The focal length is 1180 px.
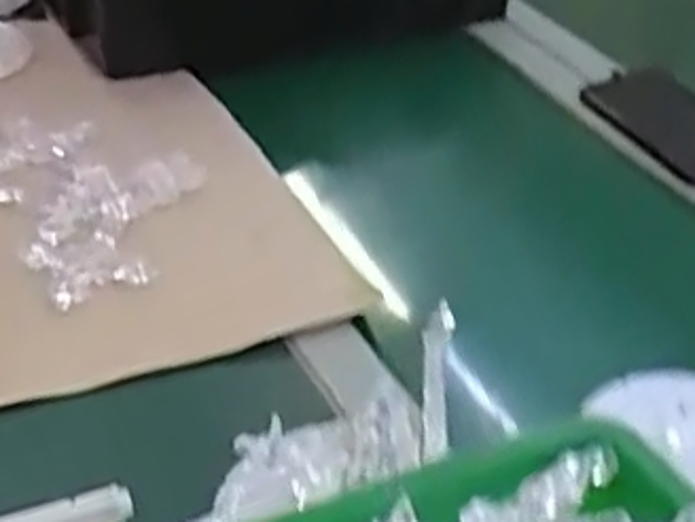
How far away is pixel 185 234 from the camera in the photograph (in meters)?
0.77

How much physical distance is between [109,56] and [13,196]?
0.22 meters

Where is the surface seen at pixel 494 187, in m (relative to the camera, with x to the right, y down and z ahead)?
(0.136, -0.067, 1.114)

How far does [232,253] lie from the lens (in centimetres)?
74.1

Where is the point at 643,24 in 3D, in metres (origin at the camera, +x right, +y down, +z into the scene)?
(0.403, -0.321, 1.666)

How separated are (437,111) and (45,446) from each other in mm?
547

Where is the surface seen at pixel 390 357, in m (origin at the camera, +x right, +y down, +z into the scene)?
(0.026, 0.059, 0.720)

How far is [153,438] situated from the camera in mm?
669

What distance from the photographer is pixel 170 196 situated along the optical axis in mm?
781

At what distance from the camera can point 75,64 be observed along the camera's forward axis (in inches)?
36.31

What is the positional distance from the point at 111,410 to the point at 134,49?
0.40 m

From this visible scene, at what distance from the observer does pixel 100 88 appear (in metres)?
0.90

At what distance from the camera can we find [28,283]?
730 millimetres

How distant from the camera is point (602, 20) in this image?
166.1cm

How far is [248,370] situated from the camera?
67.7 centimetres

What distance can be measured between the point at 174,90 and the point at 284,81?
12.9 cm
